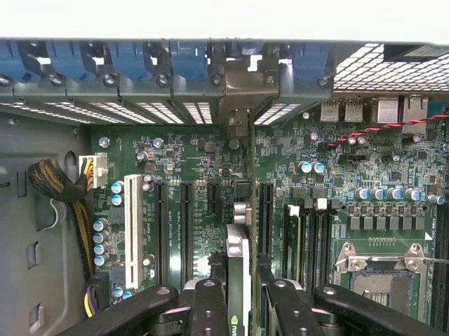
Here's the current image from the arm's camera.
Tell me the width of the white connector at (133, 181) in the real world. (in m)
0.013m.
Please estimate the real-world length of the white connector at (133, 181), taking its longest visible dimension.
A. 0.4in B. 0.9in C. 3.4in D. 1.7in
C.
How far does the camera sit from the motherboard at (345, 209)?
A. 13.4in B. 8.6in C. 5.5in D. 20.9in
B.
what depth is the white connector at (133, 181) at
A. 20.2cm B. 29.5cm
A.
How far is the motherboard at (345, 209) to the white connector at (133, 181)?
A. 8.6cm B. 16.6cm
B.
